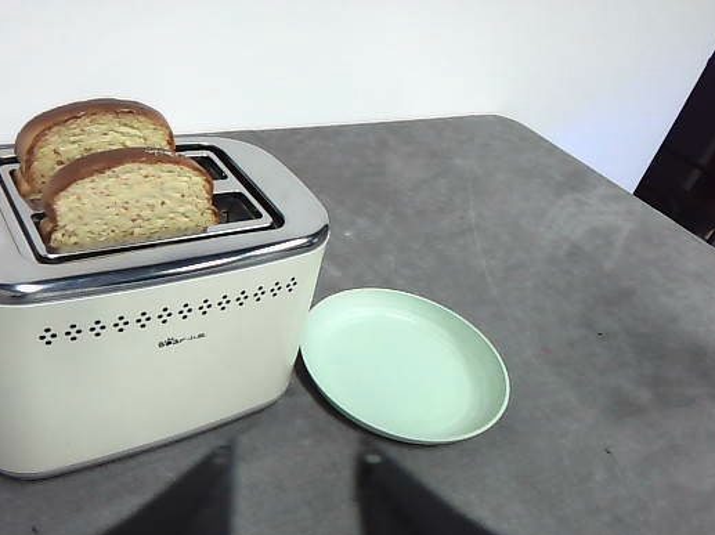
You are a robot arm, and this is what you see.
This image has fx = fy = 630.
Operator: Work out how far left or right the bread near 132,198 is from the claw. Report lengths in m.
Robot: 0.096 m to the left.
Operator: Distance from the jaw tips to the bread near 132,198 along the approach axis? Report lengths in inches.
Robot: About 10.3 in.
